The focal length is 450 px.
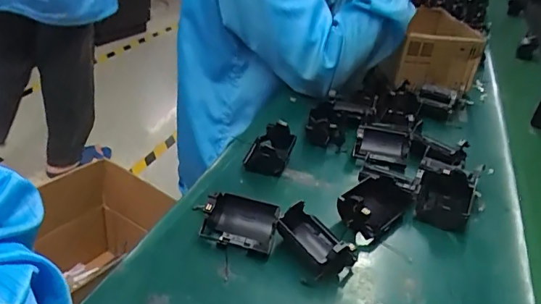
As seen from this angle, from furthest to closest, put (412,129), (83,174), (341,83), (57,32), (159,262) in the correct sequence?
(57,32), (83,174), (341,83), (412,129), (159,262)

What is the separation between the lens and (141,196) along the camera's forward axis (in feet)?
4.021

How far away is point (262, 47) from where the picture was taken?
80.6 centimetres

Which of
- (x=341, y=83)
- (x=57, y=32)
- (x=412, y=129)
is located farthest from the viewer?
(x=57, y=32)

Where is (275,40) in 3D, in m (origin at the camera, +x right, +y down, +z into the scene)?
(0.008, -0.190, 0.772)

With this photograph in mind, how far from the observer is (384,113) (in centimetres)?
67.5

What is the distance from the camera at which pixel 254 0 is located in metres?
0.762

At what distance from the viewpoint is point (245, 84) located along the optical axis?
2.889ft

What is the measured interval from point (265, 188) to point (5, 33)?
1430 millimetres

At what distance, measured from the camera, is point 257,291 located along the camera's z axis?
39.5 cm

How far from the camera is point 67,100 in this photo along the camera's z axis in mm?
1629

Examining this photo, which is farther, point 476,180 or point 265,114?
point 265,114

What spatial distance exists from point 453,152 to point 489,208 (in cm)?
9.9

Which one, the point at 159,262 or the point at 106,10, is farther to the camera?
the point at 106,10

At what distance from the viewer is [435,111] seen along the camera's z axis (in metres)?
0.737

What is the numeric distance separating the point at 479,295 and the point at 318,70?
43.2 centimetres

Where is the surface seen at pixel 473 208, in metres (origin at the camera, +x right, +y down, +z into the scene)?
(0.233, 0.065, 0.522)

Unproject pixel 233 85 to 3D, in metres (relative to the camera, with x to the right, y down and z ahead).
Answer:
(-0.073, -0.133, 0.901)

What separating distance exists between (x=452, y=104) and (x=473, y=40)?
13.2cm

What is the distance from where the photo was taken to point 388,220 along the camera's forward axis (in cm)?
49.9

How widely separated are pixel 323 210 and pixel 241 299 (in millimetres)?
162

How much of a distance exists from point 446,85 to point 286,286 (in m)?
0.609

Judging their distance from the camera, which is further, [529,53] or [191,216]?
[529,53]
